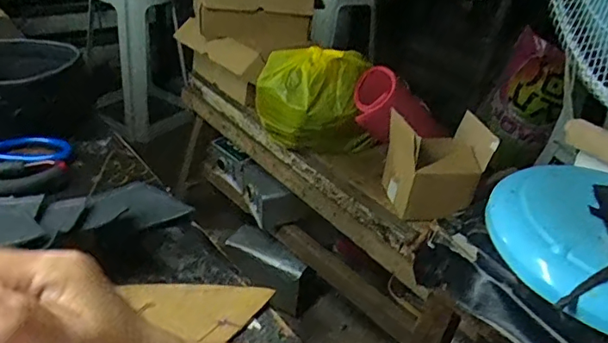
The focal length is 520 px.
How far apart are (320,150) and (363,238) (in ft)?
0.662

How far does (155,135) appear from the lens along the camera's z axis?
209.4cm

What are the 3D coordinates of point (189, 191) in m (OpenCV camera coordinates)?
(-0.337, 0.060, 1.539)

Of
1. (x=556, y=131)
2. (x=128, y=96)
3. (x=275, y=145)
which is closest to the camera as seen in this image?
(x=275, y=145)

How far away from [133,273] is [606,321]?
45.8 cm

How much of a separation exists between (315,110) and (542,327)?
0.619m

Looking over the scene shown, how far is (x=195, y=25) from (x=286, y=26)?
0.224 metres

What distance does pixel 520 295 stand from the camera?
0.577m

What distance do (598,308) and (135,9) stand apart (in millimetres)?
1863

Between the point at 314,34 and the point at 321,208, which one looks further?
the point at 314,34

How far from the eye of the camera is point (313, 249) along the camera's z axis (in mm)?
1271

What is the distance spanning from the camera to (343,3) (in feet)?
7.350

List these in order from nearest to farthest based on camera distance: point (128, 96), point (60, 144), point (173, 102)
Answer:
point (60, 144)
point (128, 96)
point (173, 102)

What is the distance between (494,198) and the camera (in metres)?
0.672

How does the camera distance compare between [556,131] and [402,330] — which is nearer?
[402,330]

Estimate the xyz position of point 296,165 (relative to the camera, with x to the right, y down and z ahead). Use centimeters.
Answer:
(-1.6, -1.4, 115.7)

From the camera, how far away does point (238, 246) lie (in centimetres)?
135.2

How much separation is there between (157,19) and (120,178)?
2.407 metres

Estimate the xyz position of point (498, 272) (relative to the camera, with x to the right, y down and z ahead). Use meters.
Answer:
(0.224, 0.117, 0.602)

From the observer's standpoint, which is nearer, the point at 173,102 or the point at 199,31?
the point at 199,31

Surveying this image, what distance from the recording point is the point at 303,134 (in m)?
1.059

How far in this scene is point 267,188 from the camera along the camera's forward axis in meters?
1.294

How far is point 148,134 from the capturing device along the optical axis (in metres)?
2.074
